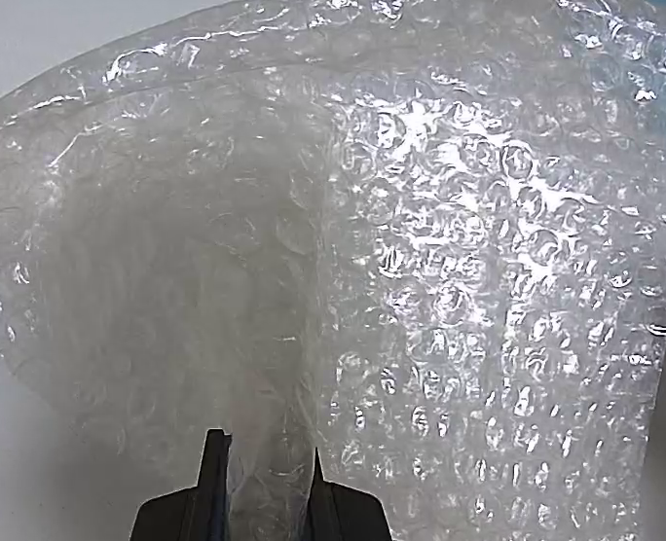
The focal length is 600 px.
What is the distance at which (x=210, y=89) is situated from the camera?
145 millimetres

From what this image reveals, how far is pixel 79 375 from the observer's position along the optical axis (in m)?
0.125

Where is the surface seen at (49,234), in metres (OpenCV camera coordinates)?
(-0.067, -0.009, 0.132)

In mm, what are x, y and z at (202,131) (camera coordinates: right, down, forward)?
(-31, -34, 141)

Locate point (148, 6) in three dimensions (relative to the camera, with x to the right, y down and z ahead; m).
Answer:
(-0.122, -0.185, 0.372)

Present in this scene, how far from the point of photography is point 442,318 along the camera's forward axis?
0.132 m

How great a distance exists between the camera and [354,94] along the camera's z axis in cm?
14.1

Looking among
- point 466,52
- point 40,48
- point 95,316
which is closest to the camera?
point 95,316

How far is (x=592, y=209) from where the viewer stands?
0.143m

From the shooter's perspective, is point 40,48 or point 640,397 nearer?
point 640,397

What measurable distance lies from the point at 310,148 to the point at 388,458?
7.2 centimetres

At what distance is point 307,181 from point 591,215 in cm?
7.2

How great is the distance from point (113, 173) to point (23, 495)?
5.69 inches

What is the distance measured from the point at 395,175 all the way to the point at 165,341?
0.211ft

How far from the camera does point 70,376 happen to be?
125 millimetres

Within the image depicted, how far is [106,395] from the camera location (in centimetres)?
12.5

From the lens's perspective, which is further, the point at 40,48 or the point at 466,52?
the point at 40,48

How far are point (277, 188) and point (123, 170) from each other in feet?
0.127

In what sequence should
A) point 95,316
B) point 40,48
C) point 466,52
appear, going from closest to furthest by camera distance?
point 95,316 < point 466,52 < point 40,48

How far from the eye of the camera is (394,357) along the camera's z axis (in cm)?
12.9

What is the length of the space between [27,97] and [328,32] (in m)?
0.082

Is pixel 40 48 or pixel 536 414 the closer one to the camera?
pixel 536 414

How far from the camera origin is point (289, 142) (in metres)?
0.139
